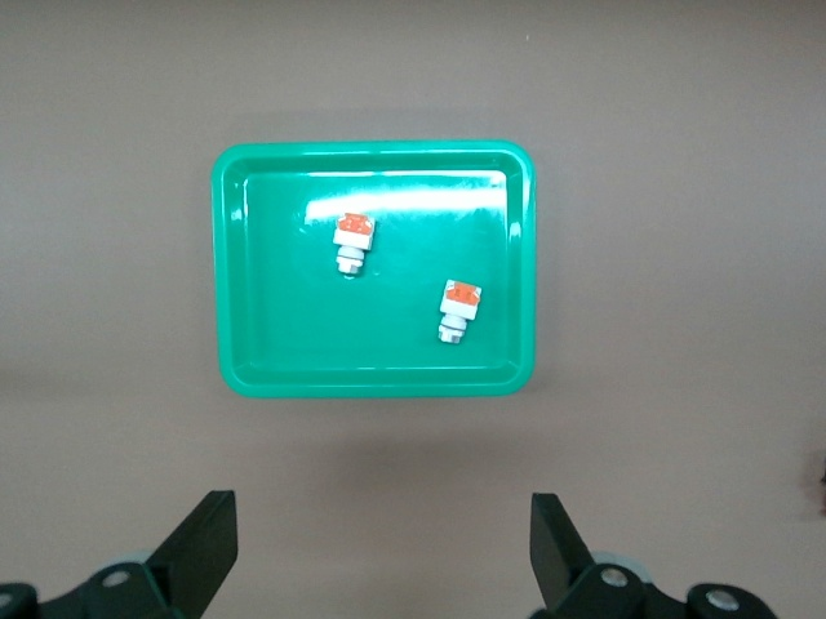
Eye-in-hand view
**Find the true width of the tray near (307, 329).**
0.331 m.

